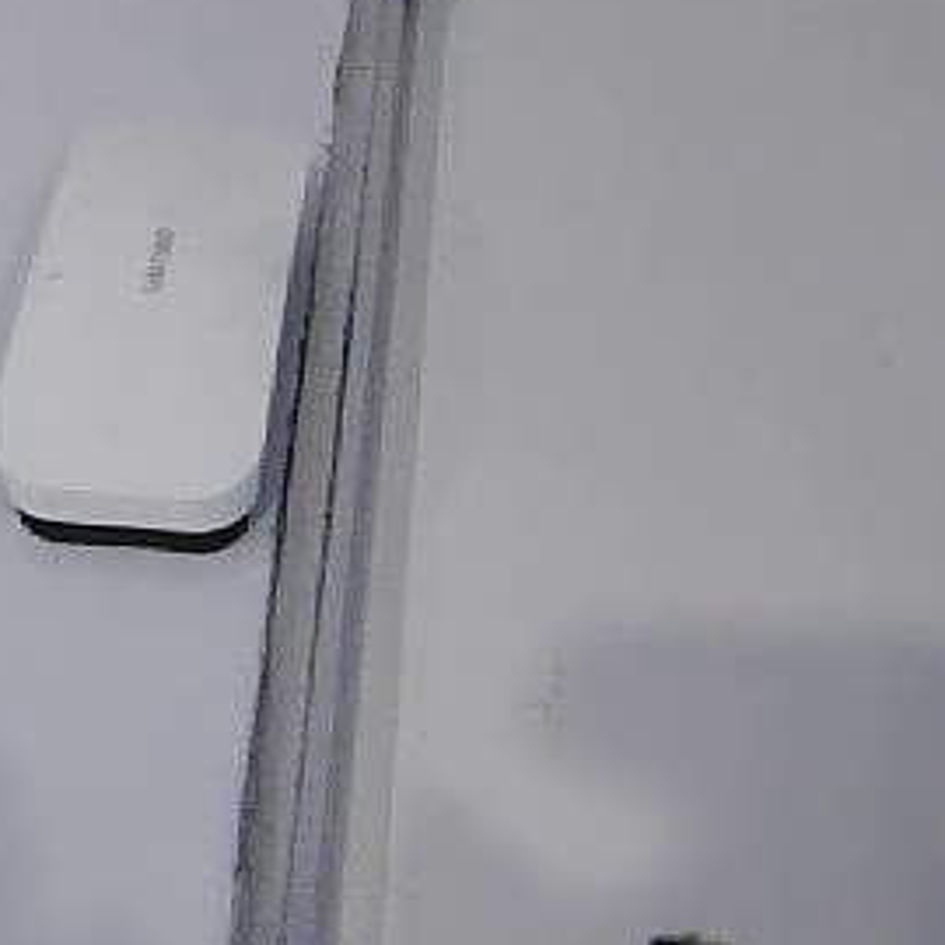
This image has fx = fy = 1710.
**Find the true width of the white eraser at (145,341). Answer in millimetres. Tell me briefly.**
60 millimeters

